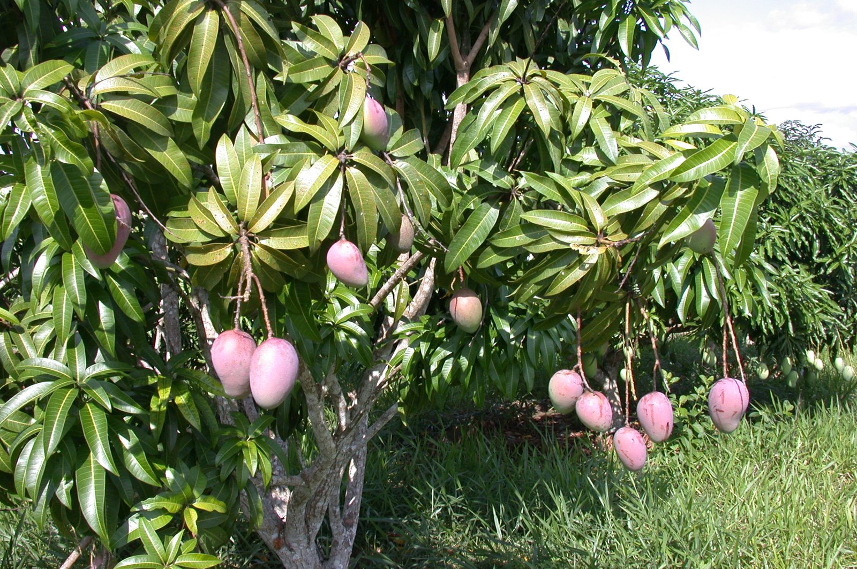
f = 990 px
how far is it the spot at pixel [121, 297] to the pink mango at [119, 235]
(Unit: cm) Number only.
23.4
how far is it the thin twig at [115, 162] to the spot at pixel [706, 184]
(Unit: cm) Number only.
98.9
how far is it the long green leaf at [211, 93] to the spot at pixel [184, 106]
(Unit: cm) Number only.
6.3
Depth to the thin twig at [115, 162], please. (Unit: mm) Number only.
1695
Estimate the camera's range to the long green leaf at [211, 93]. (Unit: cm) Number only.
173.6
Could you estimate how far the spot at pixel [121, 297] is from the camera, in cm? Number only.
181.8
